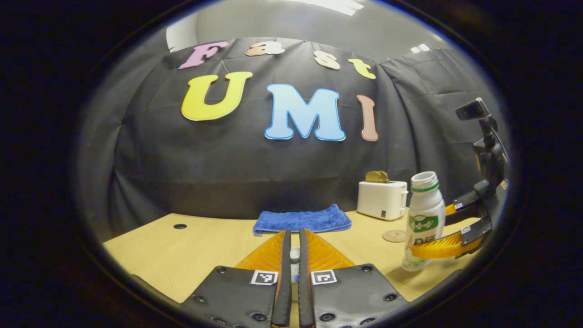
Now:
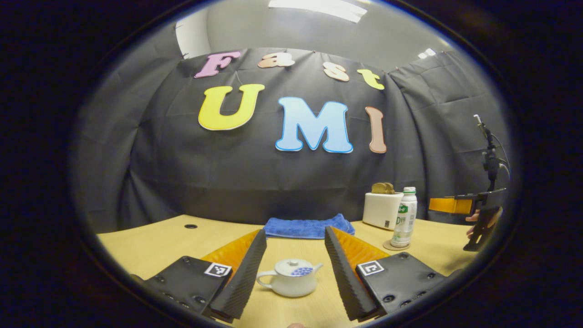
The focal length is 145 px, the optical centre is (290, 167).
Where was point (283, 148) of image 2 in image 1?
[273, 136]
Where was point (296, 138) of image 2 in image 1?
[287, 126]
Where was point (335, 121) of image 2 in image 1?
[327, 109]
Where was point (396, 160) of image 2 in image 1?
[388, 148]
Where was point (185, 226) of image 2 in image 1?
[174, 226]
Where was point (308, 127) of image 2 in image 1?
[299, 114]
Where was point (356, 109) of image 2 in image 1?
[348, 97]
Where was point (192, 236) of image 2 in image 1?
[183, 237]
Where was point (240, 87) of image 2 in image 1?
[226, 75]
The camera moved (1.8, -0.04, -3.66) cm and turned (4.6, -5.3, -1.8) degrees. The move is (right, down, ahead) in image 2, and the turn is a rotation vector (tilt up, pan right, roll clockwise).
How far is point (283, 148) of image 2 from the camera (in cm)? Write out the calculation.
In image 1: (273, 136)
Lens distortion: small
Without the rotation = (273, 136) rotated by (-4.6, 5.3, 1.8) degrees = (287, 148)
Disparity in x = 287 − 283 = 4 px, too small to triangulate
Estimated depth ≈ 66.3 cm
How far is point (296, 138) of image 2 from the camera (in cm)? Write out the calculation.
In image 1: (287, 126)
Lens distortion: too large to triangulate
Estimated depth ≈ 68.0 cm
